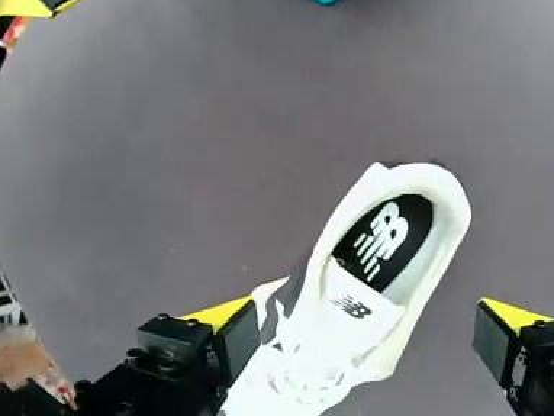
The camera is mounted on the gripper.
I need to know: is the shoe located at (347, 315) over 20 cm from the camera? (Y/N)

N

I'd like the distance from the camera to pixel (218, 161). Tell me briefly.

Approximately 28.8 cm.

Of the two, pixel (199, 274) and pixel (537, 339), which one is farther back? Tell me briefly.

Probably pixel (199, 274).

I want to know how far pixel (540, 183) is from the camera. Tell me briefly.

Depth: 22.0 cm.

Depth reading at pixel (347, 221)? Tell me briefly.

Roughly 18.0 cm.

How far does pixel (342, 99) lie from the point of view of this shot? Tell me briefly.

Looks like 26.3 cm.

